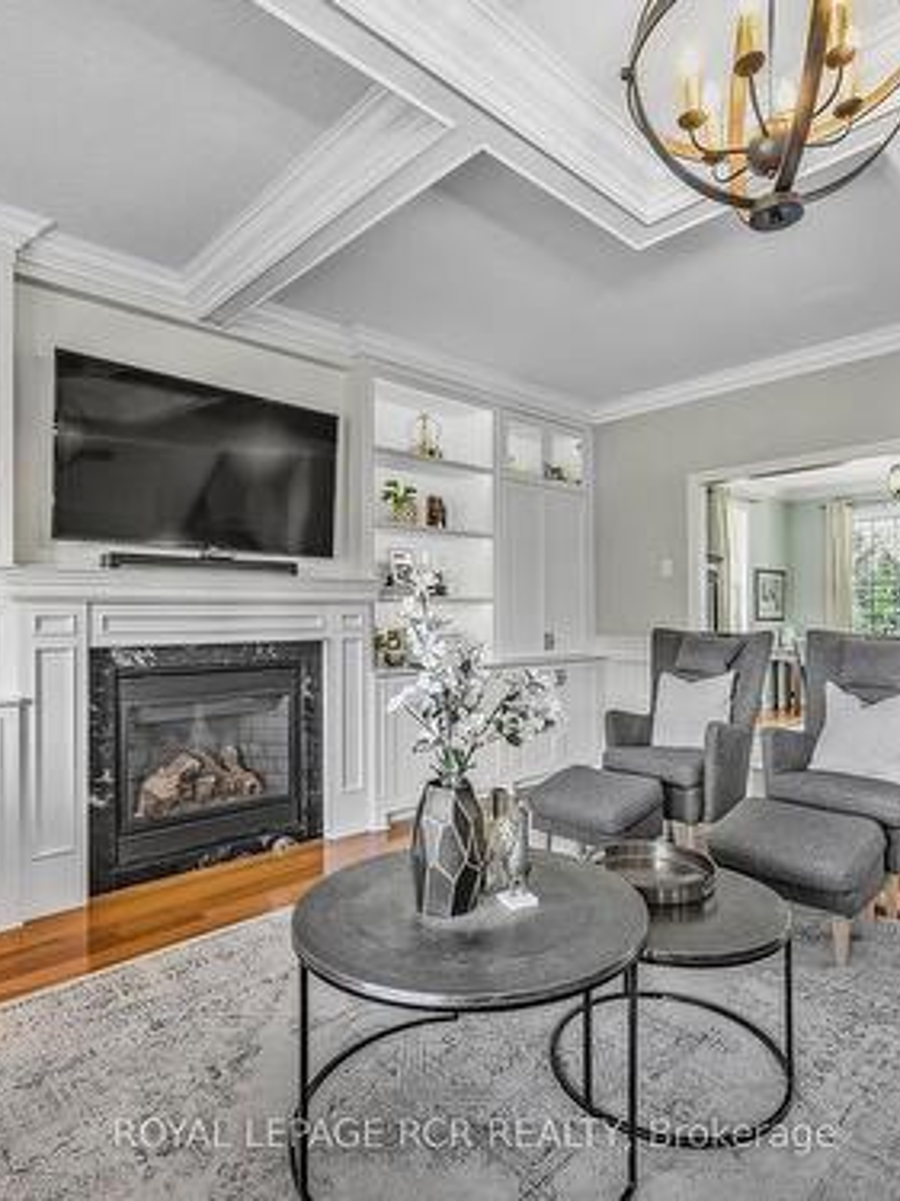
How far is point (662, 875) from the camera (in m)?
2.11
